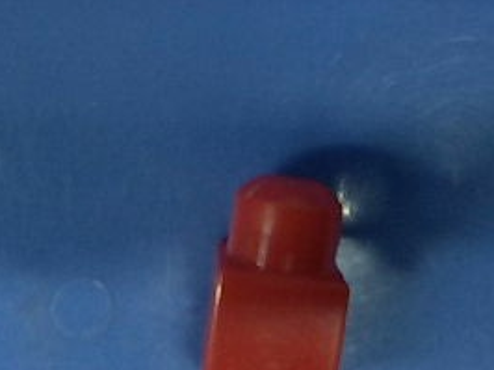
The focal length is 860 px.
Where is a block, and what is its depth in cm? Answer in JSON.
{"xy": [273, 317], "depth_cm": 18.9}
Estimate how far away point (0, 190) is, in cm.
21.6
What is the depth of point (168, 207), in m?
0.217
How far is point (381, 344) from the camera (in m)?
0.224
